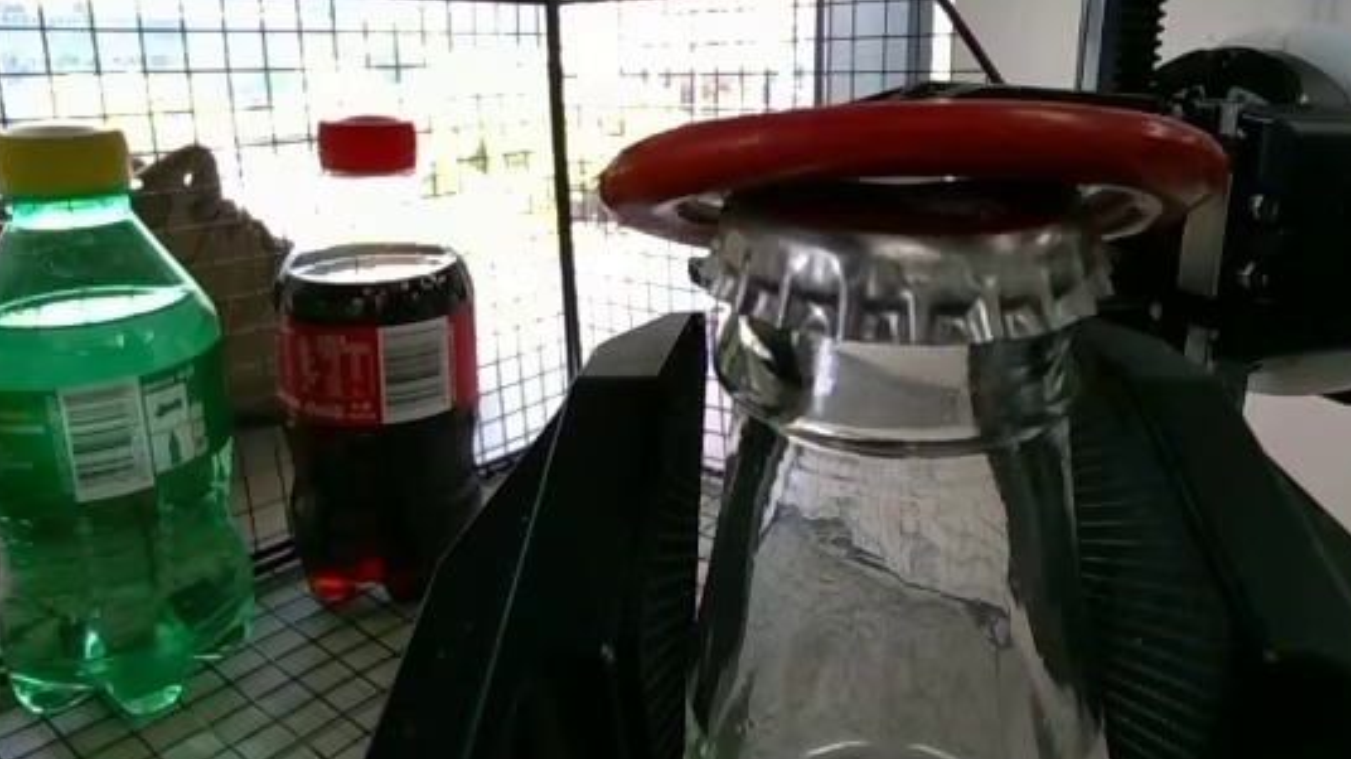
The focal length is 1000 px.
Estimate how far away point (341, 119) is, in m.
0.302
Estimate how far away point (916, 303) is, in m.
0.071
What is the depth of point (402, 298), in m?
0.301
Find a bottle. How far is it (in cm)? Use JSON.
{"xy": [99, 369], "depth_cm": 24.7}
